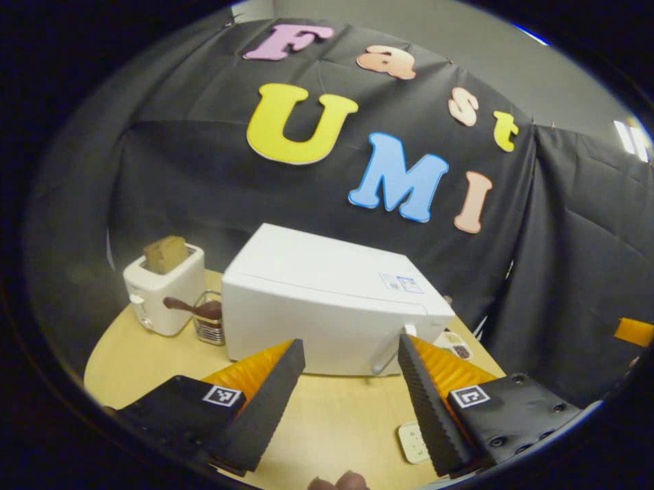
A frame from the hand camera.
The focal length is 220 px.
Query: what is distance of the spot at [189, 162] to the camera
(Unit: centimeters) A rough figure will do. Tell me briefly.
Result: The camera is separated from the spot at [189, 162] by 57 centimeters.
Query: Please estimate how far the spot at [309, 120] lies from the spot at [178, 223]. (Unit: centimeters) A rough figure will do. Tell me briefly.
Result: The distance from the spot at [309, 120] to the spot at [178, 223] is 60 centimeters.
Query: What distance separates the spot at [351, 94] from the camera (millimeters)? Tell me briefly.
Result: The spot at [351, 94] lies at roughly 610 millimeters from the camera.
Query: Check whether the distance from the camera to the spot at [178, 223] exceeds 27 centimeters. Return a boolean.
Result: true
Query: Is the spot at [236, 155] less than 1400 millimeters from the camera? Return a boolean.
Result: true
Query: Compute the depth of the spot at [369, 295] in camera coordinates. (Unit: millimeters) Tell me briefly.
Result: Measured from the camera, the spot at [369, 295] is 375 millimeters away.
